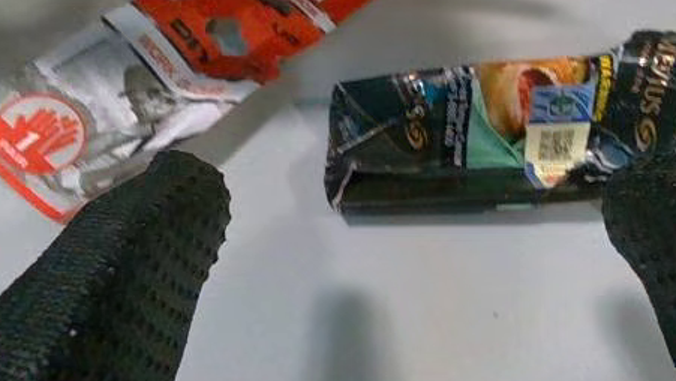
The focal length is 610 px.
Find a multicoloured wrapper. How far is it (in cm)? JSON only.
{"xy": [483, 135], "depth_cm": 17.6}
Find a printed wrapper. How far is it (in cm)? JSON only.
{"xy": [60, 98], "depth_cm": 17.4}
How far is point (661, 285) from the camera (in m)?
0.087
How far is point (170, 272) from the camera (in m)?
0.079
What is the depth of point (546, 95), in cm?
17.5
